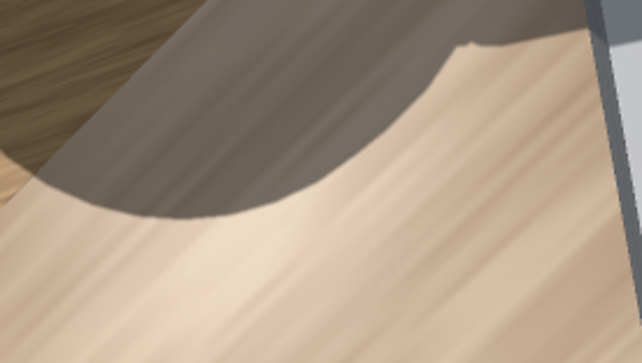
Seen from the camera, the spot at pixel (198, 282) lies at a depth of 0.202 metres.
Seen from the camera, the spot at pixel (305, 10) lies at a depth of 0.194 metres.
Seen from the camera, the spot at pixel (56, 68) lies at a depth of 0.194 metres.
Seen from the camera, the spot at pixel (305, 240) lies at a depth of 0.202 metres.
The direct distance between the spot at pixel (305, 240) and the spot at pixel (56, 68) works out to 0.051 metres.
